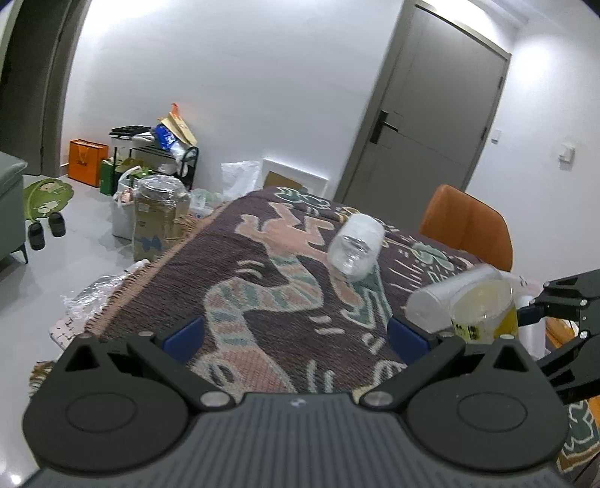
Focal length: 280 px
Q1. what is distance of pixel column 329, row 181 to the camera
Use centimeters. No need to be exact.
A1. 183 centimeters

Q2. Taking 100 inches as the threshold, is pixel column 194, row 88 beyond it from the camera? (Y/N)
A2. N

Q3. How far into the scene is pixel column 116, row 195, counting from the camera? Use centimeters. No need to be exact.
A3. 131 centimeters

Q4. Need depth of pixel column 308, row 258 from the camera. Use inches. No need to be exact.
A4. 15 inches

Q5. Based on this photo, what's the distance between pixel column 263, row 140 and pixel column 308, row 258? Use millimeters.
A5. 1569 millimeters

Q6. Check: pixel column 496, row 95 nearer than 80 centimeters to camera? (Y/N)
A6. N

